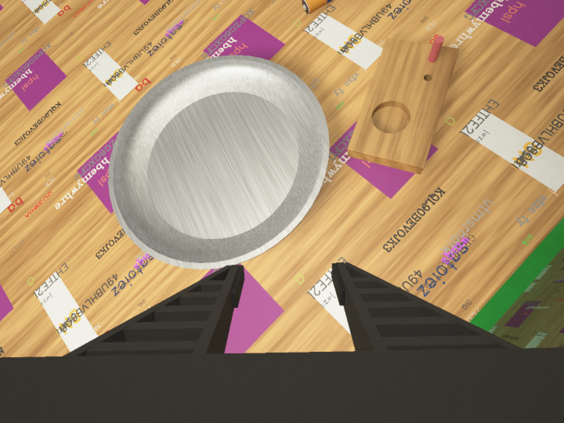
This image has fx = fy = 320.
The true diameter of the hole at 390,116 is 3 cm.
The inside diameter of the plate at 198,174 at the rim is 18 cm.
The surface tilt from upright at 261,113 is 90°.
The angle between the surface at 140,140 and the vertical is 64°.
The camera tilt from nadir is 20°.
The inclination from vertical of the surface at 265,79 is 59°.
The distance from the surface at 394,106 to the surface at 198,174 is 17 cm.
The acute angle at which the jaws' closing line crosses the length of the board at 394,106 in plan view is 68°.
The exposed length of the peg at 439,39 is 2 cm.
